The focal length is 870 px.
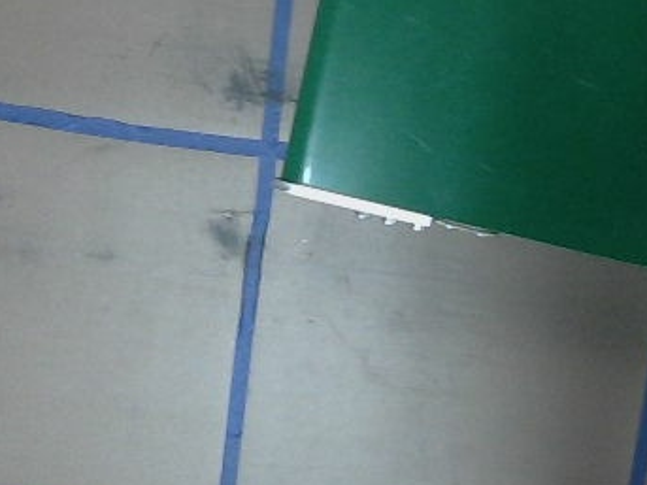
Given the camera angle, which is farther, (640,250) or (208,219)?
(208,219)

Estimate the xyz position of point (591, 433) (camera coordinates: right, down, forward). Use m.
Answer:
(0.159, 0.113, 0.511)

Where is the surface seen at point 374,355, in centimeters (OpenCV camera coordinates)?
(3.0, 6.7, 52.1)

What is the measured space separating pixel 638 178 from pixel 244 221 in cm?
22.6

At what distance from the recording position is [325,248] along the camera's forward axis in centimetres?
51.5

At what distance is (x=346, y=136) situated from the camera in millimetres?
431

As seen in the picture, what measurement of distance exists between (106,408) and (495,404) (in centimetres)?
23.4

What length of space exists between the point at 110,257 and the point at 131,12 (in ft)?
0.47

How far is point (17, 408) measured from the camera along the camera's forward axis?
552 mm

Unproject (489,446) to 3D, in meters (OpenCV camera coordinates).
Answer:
(0.099, 0.122, 0.520)

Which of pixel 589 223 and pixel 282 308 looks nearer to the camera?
pixel 589 223

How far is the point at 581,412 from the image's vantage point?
51.0 centimetres

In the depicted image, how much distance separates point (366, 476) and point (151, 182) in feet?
0.71

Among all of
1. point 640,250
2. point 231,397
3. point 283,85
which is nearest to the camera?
point 640,250

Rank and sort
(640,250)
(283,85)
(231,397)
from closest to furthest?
(640,250) < (283,85) < (231,397)

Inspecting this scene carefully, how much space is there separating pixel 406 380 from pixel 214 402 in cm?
11.7

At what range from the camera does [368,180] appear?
17.02 inches

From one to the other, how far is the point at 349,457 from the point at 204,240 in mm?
157

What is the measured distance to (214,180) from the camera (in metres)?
0.52

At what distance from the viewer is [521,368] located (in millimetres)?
511

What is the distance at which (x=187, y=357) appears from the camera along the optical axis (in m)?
0.53

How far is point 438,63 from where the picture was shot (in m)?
0.42
